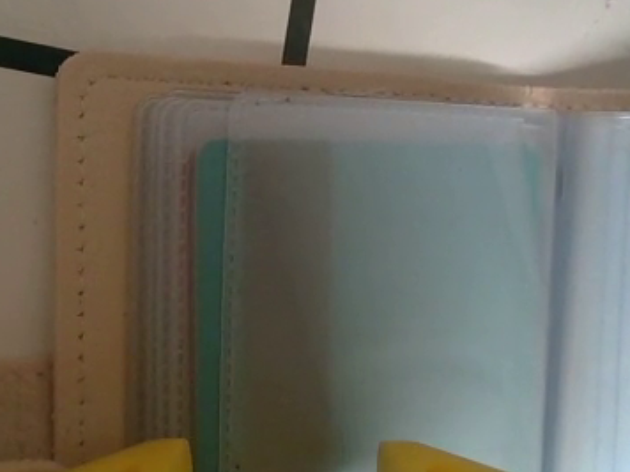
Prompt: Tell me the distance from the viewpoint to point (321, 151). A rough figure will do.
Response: Approx. 10 centimeters

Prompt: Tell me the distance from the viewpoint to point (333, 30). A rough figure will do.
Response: Approx. 11 centimeters

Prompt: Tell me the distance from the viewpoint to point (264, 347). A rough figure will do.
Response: Approx. 10 centimeters

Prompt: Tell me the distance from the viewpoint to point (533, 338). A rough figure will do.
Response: Approx. 12 centimeters

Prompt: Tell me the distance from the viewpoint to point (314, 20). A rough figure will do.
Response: Approx. 10 centimeters

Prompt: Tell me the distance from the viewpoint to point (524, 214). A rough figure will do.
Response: Approx. 11 centimeters

